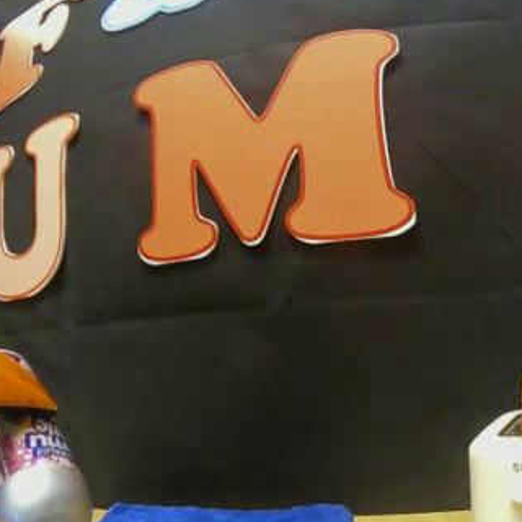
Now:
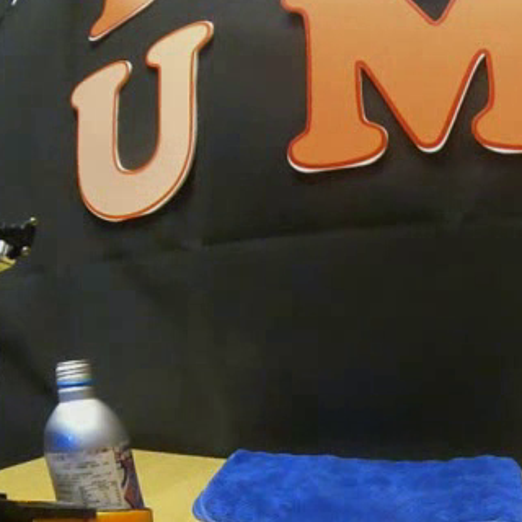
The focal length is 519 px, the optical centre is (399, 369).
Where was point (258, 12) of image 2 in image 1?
[117, 104]
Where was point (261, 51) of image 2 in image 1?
[121, 140]
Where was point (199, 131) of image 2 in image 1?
[69, 220]
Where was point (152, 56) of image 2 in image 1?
[30, 144]
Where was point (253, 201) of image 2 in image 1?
[115, 285]
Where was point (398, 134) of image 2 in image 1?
[226, 229]
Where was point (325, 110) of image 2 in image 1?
[167, 206]
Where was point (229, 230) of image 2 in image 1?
[96, 313]
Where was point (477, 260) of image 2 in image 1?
[294, 337]
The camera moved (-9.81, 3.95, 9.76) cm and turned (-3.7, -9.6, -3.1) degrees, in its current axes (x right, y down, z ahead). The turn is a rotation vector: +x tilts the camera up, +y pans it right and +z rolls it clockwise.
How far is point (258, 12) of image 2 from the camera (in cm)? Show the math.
Match in image 1: (117, 104)
Lens distortion: too large to triangulate
Depth ≈ 49.9 cm
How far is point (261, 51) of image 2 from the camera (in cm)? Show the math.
Match in image 1: (121, 140)
Lens distortion: too large to triangulate
Depth ≈ 51.2 cm
